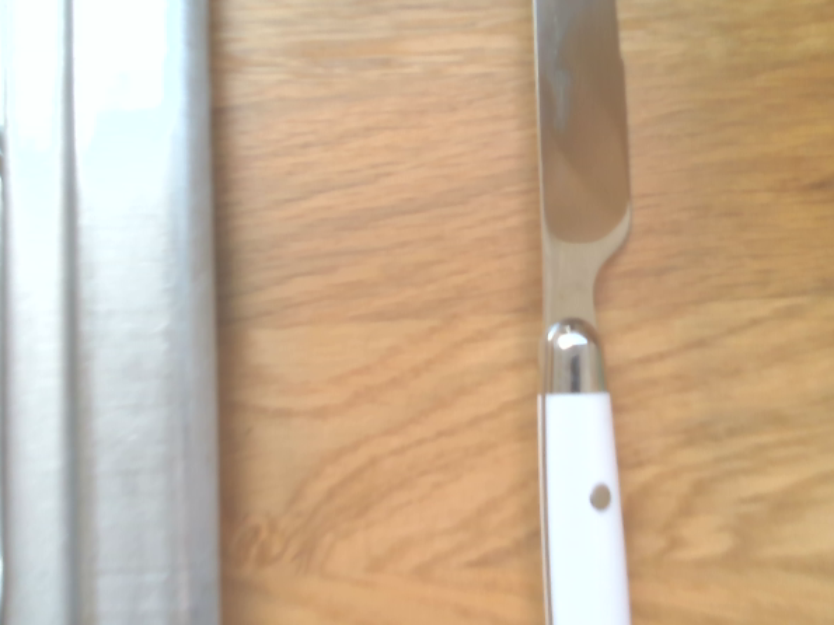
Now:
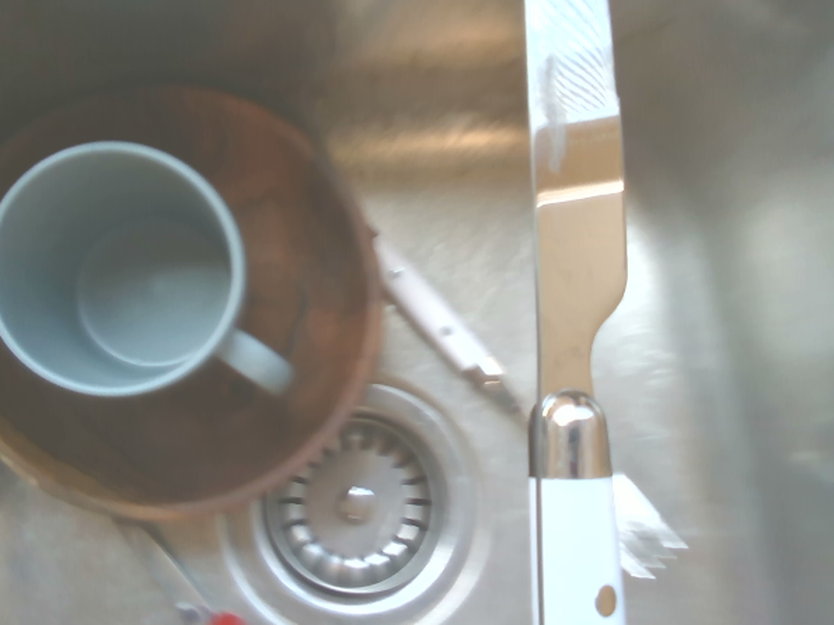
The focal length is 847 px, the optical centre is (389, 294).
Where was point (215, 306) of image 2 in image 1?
out of view
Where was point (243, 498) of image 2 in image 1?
out of view
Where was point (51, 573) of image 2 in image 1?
out of view
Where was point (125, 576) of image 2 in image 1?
out of view
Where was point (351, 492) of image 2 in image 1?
out of view
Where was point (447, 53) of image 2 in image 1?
out of view
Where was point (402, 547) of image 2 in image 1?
out of view
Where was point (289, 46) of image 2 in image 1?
out of view
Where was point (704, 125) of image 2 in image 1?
out of view
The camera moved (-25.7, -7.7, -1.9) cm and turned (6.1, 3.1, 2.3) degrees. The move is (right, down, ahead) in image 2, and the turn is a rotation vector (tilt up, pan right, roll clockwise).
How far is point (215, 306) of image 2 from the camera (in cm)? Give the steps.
Same point in image 1: out of view, so can't triangulate
Depth ~ 37.6 cm
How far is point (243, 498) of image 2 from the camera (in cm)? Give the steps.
Same point in image 1: out of view, so can't triangulate
Depth ~ 33.5 cm
